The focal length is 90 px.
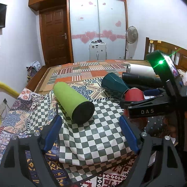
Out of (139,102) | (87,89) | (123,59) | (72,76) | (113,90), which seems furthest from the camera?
(123,59)

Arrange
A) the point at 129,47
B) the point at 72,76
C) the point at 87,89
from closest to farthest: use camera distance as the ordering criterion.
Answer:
the point at 87,89 → the point at 72,76 → the point at 129,47

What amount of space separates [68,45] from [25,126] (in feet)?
6.96

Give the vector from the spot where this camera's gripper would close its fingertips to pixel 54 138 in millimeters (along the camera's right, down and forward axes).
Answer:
(-40, 19, -46)

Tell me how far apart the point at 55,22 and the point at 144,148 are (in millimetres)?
2979

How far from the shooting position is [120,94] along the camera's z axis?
261 mm

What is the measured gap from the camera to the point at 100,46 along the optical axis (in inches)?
65.52

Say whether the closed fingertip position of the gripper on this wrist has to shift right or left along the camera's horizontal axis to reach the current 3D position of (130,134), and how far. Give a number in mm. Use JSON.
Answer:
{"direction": "right", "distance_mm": 39}

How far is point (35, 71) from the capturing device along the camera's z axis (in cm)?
151.8

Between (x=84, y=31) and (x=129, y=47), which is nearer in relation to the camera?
(x=84, y=31)

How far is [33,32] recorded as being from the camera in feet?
5.03

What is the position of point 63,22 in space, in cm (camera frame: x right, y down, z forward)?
(-85.5, -207.4, 185.0)

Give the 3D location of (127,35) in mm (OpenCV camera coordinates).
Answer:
(722, -1191, 1458)

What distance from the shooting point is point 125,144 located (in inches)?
6.39

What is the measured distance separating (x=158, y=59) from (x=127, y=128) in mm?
116

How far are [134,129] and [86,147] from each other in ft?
0.42

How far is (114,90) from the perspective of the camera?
27.4 centimetres

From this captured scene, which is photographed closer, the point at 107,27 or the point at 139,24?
the point at 139,24

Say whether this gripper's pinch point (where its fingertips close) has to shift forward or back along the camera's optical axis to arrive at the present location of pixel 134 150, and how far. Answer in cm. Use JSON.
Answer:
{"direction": "back", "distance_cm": 7.6}

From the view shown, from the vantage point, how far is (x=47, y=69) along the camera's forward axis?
1.16 metres

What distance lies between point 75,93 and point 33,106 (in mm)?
372

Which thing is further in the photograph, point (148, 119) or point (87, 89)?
point (87, 89)

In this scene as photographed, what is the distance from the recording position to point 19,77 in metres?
1.14

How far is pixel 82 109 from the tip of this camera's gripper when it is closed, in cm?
6.9

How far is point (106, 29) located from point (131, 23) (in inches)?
28.71

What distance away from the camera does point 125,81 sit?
313 mm

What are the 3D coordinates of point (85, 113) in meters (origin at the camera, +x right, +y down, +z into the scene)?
(-0.020, 0.049, 0.207)
